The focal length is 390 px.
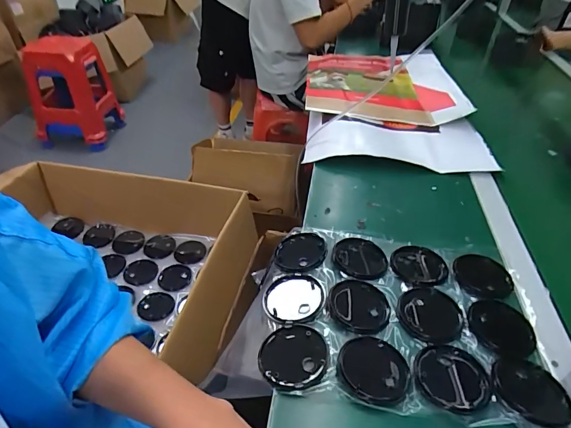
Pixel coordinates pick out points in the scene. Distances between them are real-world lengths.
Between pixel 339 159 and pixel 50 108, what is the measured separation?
1.983 m

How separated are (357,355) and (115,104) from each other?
2462mm

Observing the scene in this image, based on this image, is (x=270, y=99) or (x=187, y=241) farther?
(x=270, y=99)

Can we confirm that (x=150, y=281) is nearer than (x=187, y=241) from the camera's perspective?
Yes

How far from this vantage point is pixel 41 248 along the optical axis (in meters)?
0.325

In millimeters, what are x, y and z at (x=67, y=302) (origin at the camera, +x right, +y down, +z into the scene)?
(-198, 81, 353)

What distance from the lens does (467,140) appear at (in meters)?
0.853

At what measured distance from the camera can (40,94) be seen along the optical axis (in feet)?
6.862

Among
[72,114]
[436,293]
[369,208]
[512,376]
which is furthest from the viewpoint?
[72,114]

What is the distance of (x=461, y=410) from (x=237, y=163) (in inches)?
38.77

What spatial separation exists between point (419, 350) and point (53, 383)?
0.365 m

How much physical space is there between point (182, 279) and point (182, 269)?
1.07 inches

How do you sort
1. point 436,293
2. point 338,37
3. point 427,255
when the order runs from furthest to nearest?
point 338,37 → point 427,255 → point 436,293

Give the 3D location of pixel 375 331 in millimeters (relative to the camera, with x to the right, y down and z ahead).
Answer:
(106, 138, 458)

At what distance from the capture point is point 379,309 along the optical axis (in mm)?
492

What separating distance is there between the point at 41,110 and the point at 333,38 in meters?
1.636

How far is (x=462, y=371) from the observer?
42.3 centimetres

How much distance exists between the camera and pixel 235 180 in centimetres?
124.8

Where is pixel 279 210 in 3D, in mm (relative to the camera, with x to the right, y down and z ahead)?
(-20, -12, 1239)

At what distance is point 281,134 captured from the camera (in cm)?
233.0

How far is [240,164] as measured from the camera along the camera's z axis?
124.0cm

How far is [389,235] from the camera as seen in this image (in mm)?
594

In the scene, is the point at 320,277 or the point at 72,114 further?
the point at 72,114
